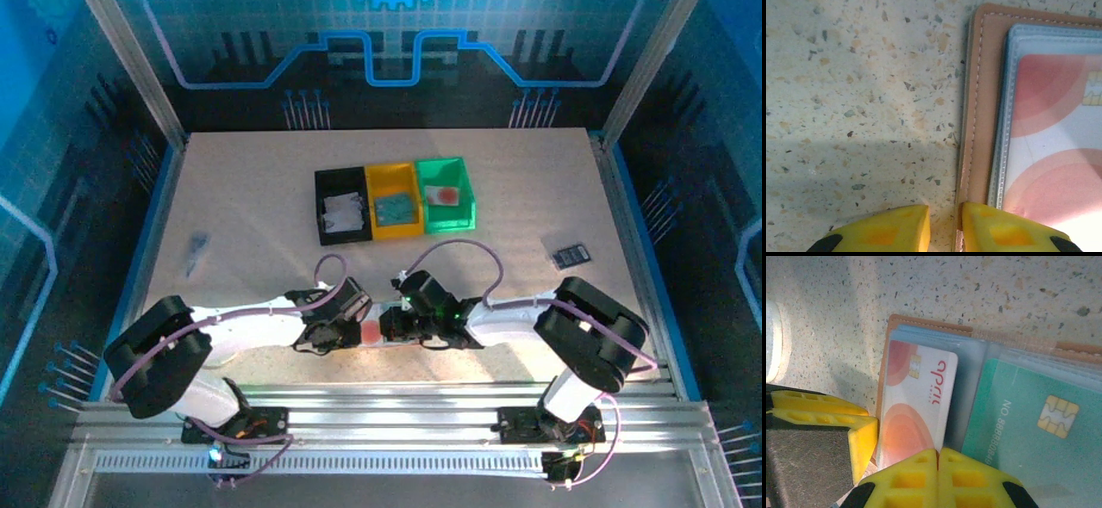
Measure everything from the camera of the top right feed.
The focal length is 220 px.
The vertical component of the pinkish-tan leather-like bifold card holder at 981,107's offset from the gripper axis, in the wrist image, is 4.4 cm up.
For the fingers to line up with the pinkish-tan leather-like bifold card holder at 981,107, the hand should shift 1.3 cm right.
Measured from the camera, the pinkish-tan leather-like bifold card holder at 981,107 is 8.1 cm away.
